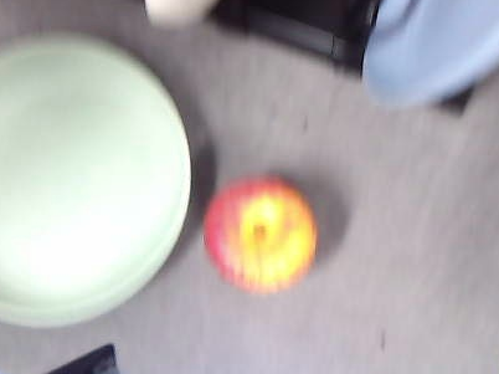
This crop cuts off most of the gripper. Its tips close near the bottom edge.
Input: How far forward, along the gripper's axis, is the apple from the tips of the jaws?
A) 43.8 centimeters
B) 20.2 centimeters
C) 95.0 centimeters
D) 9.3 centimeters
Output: B) 20.2 centimeters
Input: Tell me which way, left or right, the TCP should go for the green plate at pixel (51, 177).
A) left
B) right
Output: A) left
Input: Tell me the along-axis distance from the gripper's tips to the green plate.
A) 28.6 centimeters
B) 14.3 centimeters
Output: A) 28.6 centimeters
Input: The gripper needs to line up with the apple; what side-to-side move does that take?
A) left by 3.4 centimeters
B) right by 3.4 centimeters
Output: A) left by 3.4 centimeters
